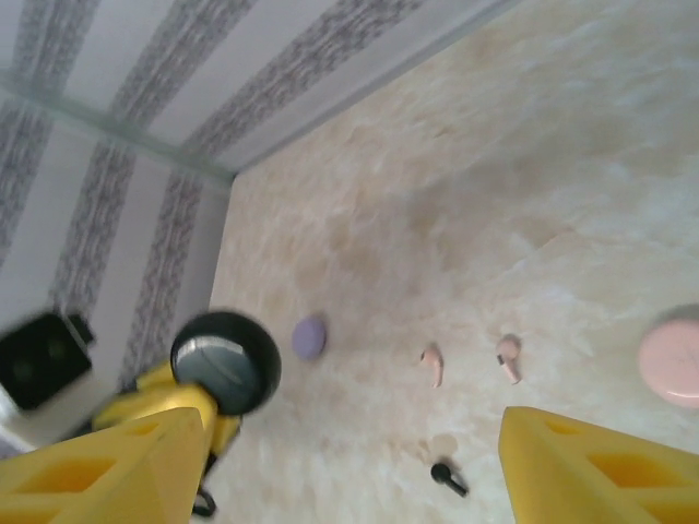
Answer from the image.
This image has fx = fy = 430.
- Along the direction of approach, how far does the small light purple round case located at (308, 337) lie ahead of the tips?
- ~34.9 centimetres
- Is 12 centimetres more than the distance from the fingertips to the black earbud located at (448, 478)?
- no
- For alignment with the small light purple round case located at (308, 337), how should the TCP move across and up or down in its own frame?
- 4.7 centimetres left and 22.2 centimetres down
